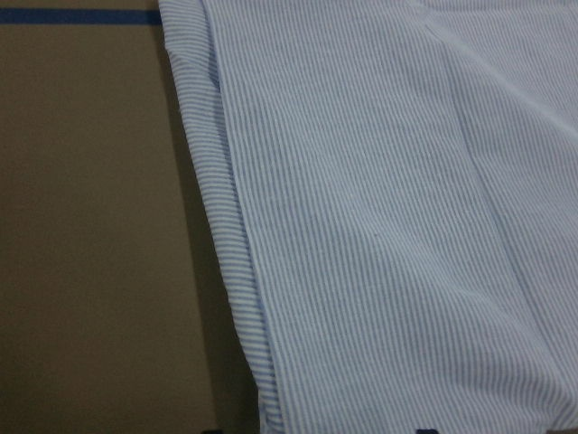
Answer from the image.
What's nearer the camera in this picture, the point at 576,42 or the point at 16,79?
The point at 16,79.

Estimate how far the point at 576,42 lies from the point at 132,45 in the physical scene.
~28.1cm.

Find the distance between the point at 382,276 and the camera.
~18.5cm.

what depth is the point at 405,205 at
~20.4cm.

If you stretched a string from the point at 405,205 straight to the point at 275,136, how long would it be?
~7.1cm.

